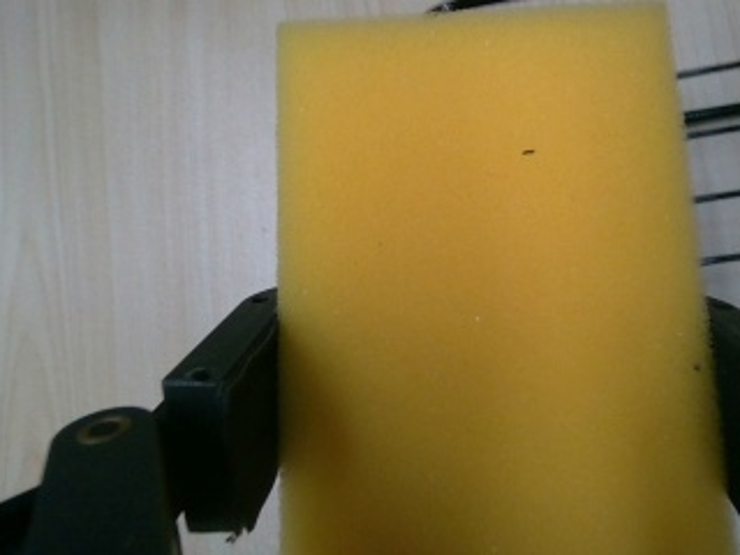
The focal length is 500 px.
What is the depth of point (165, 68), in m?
0.20
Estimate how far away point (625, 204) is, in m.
0.08
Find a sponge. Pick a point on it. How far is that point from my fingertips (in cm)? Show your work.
Where the fingertips would meet: pixel (471, 306), depth ≈ 11.2 cm
Sponge: pixel (502, 419), depth ≈ 7.3 cm
Forward = object depth − fingertip depth = 7.3 − 11.2 = -3.9 cm
Right of the fingertips ≈ 0.2 cm
Down from the fingertips ≈ 1.4 cm
Straight-line distance = √(forward² + right² + down²) = √((-3.9)² + 0.2² + 1.4²) = 4.1 cm
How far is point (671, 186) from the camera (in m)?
0.08
